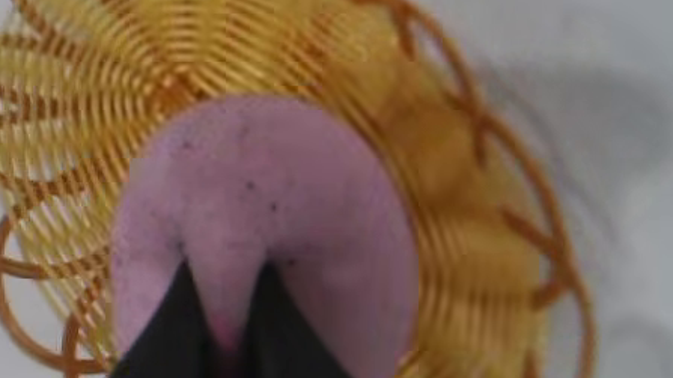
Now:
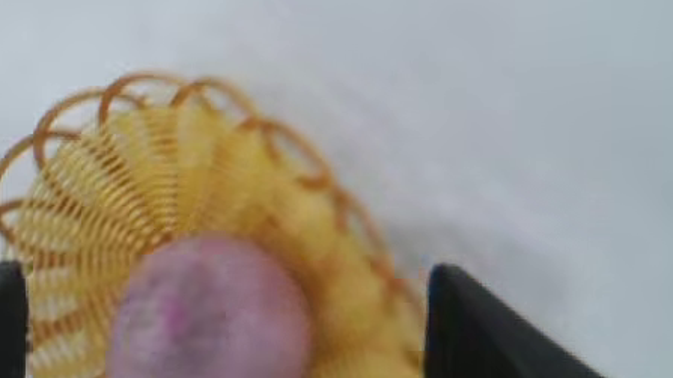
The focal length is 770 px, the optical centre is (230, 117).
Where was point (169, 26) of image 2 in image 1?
out of view
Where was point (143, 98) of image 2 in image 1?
out of view
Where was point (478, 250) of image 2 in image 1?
[591, 77]
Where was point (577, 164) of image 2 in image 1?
out of view
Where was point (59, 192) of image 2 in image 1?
[41, 25]
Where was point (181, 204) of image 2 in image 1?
[197, 36]
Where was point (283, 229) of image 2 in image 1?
[331, 60]
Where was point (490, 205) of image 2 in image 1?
[609, 16]
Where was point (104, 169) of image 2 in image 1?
out of view
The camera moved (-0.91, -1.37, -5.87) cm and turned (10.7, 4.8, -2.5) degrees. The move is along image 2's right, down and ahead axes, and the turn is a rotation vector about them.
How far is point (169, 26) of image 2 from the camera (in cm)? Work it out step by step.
Match in image 1: out of view, so can't triangulate
Estimated depth: about 30.9 cm
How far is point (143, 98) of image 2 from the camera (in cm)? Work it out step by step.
Match in image 1: out of view, so can't triangulate
Estimated depth: about 25.8 cm
